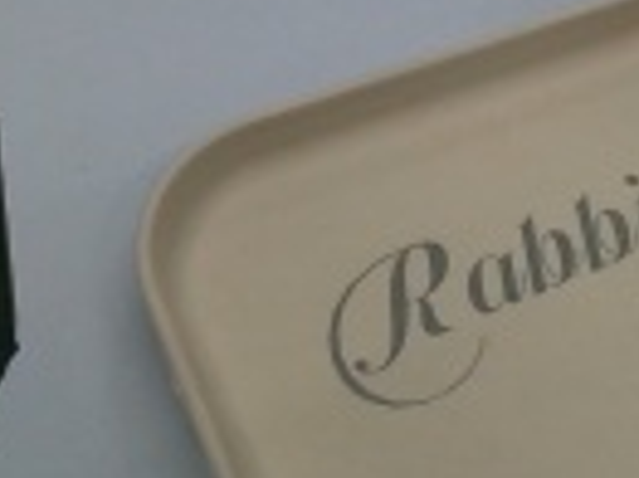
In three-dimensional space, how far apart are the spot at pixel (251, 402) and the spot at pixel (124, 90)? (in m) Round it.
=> 0.09 m
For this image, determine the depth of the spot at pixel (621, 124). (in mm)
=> 238 mm
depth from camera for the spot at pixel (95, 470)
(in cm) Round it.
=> 19 cm
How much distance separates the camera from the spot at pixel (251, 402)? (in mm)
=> 198 mm
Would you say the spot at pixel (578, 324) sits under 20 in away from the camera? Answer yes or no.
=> yes
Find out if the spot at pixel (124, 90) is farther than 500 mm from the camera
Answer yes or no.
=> no
